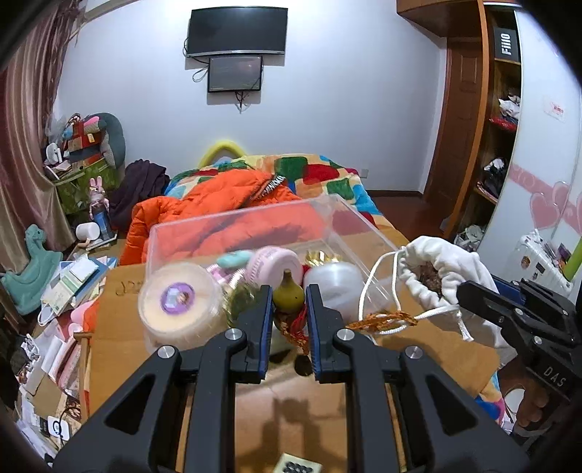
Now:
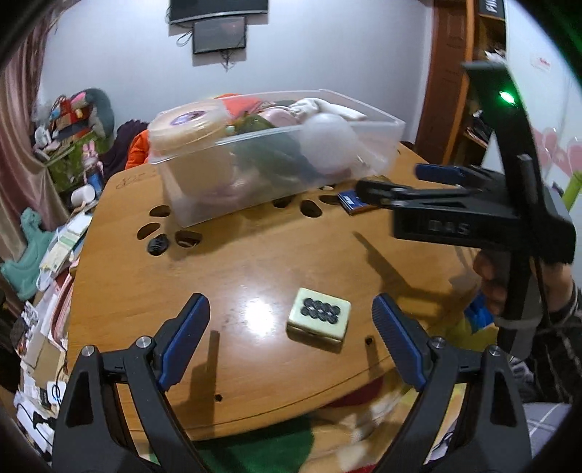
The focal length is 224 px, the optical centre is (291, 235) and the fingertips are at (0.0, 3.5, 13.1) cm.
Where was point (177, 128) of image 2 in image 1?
[168, 321]
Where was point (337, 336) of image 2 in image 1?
out of view
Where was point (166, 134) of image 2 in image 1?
[158, 329]
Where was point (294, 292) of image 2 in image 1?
[278, 455]
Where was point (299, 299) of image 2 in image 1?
[281, 462]
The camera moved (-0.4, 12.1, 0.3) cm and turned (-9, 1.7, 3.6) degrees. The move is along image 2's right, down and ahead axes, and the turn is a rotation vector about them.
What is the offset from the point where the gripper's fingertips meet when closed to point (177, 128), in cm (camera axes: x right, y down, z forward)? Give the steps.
In image 1: (168, 321)
Lens distortion: too large to triangulate
Depth ≈ 12.7 cm
Right of the camera ≈ -7.8 cm
Down from the camera ≈ -7.3 cm
Offset = (right, down, depth) − fingertips = (-7.8, -7.3, 12.7) − (0.0, 3.5, 13.1) = (-7.8, -10.8, -0.4) cm
Is that point where the fingertips would close? no
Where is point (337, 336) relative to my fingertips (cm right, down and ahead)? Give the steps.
In image 1: out of view, so can't triangulate
Depth ≈ 11.2 cm
Right of the camera ≈ 2.6 cm
Down from the camera ≈ 5.6 cm
Offset = (right, down, depth) − fingertips = (2.6, 5.6, 11.2) − (0.0, 3.5, 13.1) = (2.6, 2.1, -1.9) cm
Is that point where the fingertips would close? maybe
